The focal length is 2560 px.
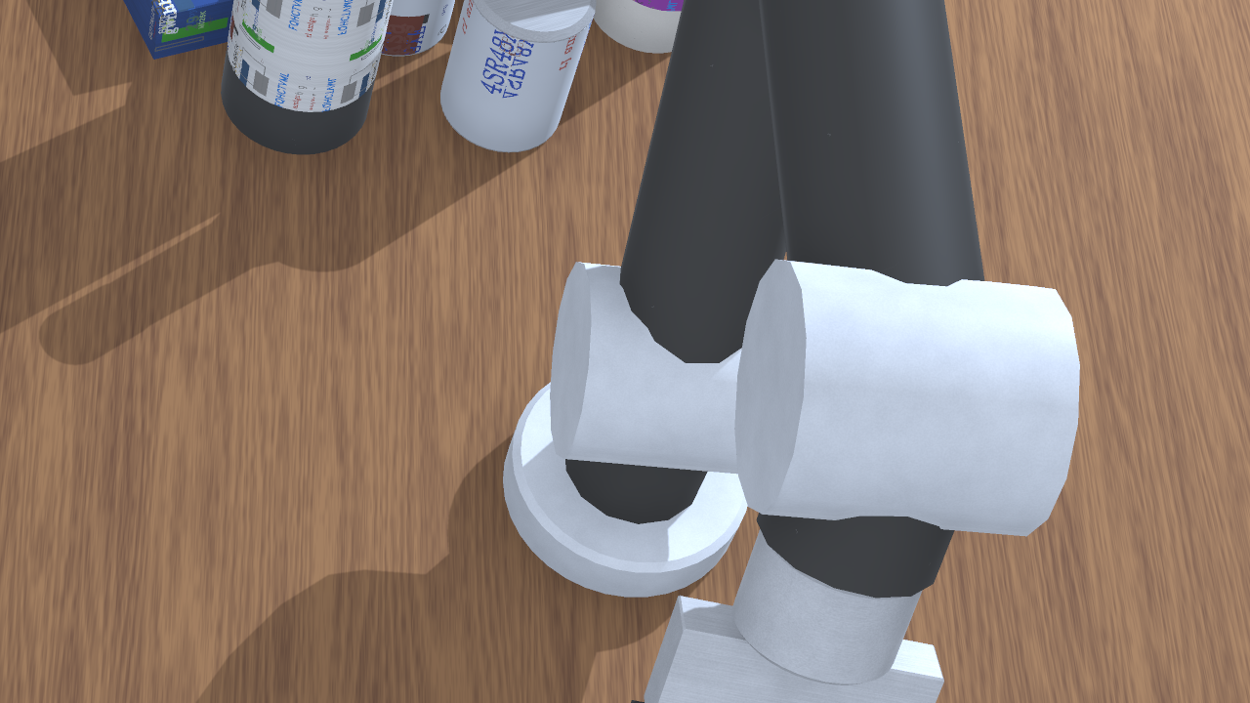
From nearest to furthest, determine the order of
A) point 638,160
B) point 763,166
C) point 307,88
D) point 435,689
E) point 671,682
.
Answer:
point 671,682
point 763,166
point 435,689
point 307,88
point 638,160

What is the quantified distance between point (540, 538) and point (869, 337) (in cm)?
43.3

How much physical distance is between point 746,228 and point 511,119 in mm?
316

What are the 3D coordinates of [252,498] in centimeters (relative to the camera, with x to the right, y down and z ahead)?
(-19.9, 7.8, 136.5)

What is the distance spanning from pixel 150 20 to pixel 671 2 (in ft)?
1.032

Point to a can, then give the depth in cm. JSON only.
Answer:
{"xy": [513, 69], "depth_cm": 147.0}

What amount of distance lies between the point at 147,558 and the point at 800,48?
48.3 cm

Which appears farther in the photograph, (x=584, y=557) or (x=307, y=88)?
(x=307, y=88)

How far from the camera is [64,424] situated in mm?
1365

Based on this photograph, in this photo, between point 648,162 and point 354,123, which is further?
point 354,123

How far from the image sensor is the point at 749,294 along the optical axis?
4.115 ft

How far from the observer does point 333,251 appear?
1.468 meters

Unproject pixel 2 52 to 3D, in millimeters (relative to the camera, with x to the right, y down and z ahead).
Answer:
(-363, -175, 1494)

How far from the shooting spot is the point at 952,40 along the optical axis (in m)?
1.674

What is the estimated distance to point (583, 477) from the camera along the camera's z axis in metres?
1.361

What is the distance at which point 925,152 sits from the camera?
40.40 inches

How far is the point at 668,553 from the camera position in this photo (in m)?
1.364

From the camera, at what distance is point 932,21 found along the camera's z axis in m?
1.061
